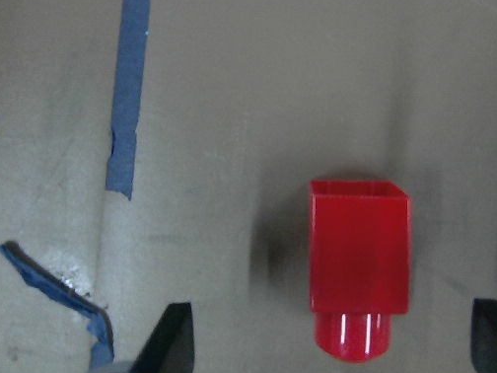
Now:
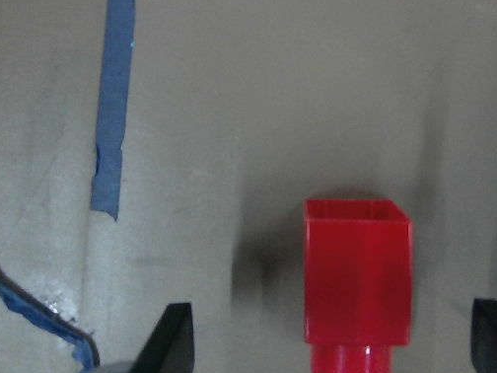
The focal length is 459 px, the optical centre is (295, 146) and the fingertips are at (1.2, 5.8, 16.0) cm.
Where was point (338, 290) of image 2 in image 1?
[341, 262]
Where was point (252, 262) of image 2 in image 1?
[260, 239]
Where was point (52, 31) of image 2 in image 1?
[70, 20]
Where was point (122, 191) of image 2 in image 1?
[136, 172]
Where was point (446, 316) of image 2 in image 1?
[441, 291]
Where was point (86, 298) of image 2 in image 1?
[100, 274]
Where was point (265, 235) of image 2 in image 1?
[272, 213]
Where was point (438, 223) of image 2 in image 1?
[435, 203]
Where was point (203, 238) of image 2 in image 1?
[213, 216]
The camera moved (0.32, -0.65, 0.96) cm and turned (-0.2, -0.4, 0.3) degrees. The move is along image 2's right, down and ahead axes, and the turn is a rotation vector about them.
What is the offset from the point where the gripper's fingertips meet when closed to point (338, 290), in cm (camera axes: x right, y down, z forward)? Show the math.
Same point in image 1: (341, 262)
Lens distortion: small
Corrected for the turn = (341, 262) rotated by (0.2, 0.4, -0.3) degrees = (345, 260)
Parallax in y = 260 - 290 = -30 px
Pixels from centre = 260 - 146 = 114 px
Depth = (focal length · move down - pixels from centre · move ahead) / parallax = (459 · (-0.65) - 114 · 0.96) / (-30) = (-298.35 - 109.44) / (-30) = -407.79 / (-30) = 13.6 cm
Right of the camera = (x - centre x) · depth / focal length = (338 - 295) · 13.6 / 459 = 1.3 cm
Down from the camera = (y - centre y) · depth / focal length = (290 - 146) · 13.6 / 459 = 4.3 cm
Offset = (right, down, depth) - fingertips = (1.3, 4.3, 13.6) - (1.2, 5.8, 16.0) = (0.1, -1.5, -2.4) cm
Is that point where the fingertips would close? maybe
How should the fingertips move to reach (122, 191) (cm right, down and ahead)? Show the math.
Same point in image 1: (136, 172)
Lens distortion: small
Corrected for the turn = (136, 172) rotated by (0.2, 0.4, -0.3) degrees = (140, 171)
Parallax in y = 171 - 191 = -20 px
Pixels from centre = 171 - 146 = 25 px
Depth = (focal length · move down - pixels from centre · move ahead) / parallax = (459 · (-0.65) - 25 · 0.96) / (-20) = (-298.35 - 24) / (-20) = -322.35 / (-20) = 16.1 cm
Right of the camera = (x - centre x) · depth / focal length = (122 - 295) · 16.1 / 459 = -6.1 cm
Down from the camera = (y - centre y) · depth / focal length = (191 - 146) · 16.1 / 459 = 1.6 cm
Offset = (right, down, depth) - fingertips = (-6.1, 1.6, 16.1) - (1.2, 5.8, 16.0) = (-7.3, -4.2, 0.1) cm
Is that point where the fingertips would close? no
